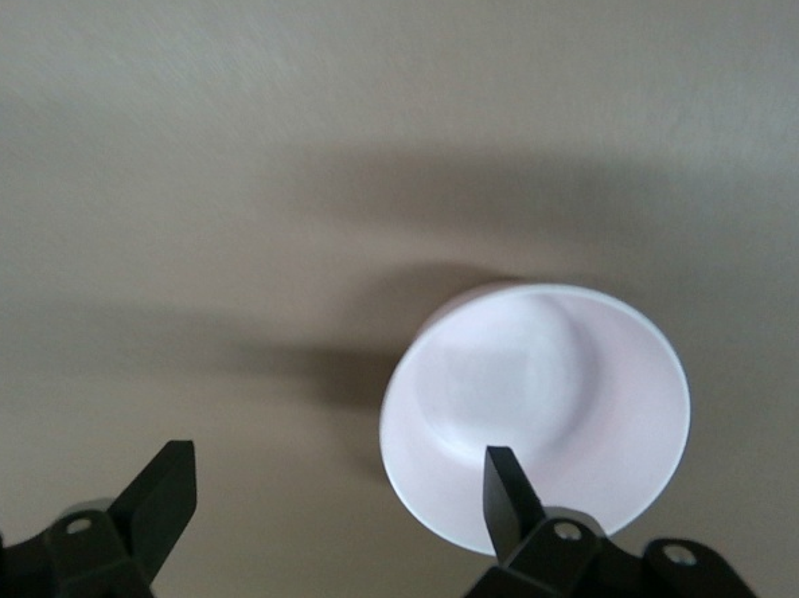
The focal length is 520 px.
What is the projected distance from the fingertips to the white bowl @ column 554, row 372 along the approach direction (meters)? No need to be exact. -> 0.08 m in the pointing direction.
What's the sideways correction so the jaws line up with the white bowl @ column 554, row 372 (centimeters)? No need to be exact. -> Something like 9 cm to the right.
